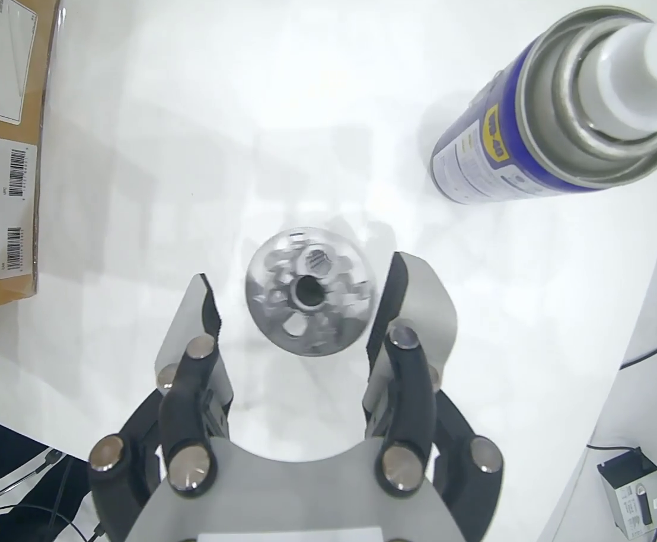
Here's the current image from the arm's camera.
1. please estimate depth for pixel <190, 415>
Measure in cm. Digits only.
6.5
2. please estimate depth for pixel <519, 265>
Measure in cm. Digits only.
16.7
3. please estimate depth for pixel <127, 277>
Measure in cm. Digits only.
20.1
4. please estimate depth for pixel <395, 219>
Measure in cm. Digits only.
17.0
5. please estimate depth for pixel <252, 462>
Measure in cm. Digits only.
6.1
